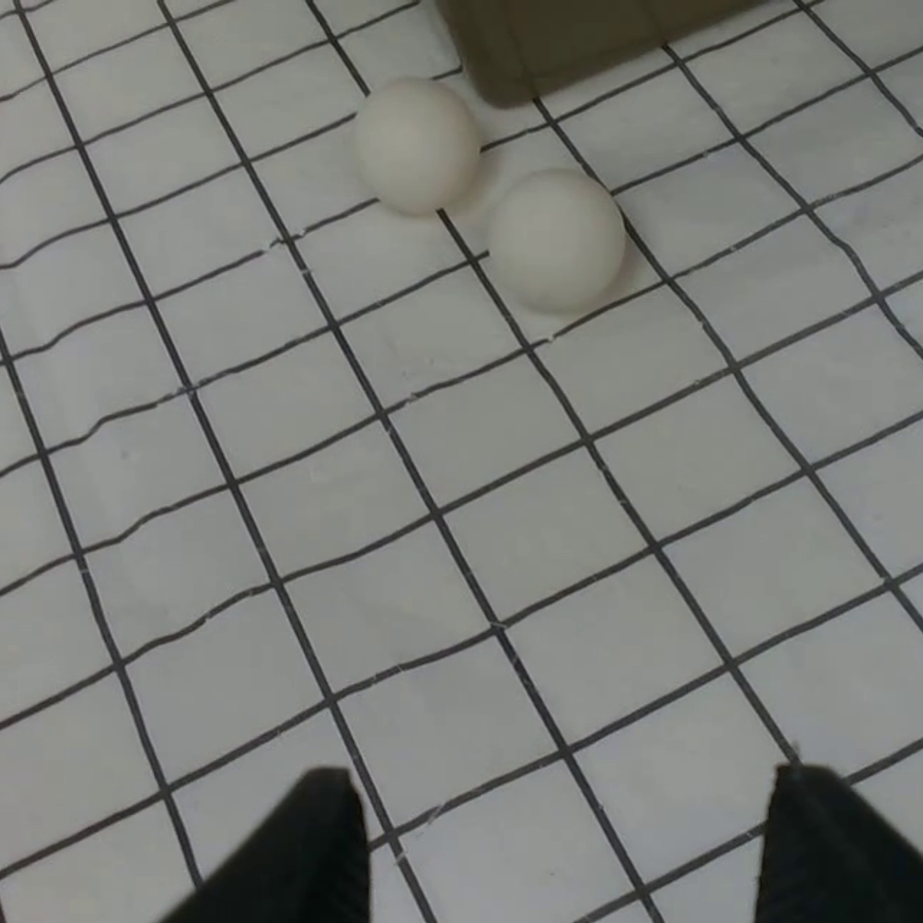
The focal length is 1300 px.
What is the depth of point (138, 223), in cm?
43.2
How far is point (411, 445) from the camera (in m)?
0.378
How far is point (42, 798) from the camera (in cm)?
34.0
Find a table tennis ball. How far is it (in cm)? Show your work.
Position in the image: (415, 124)
Endpoints: (417, 79), (417, 215)
Size in the image = 215 - 79 = 136 px
Actual size: about 4.0 cm
Depth = focal length * actual size / size in the image = 1300 * 4.0 / 136 = 38.2 cm
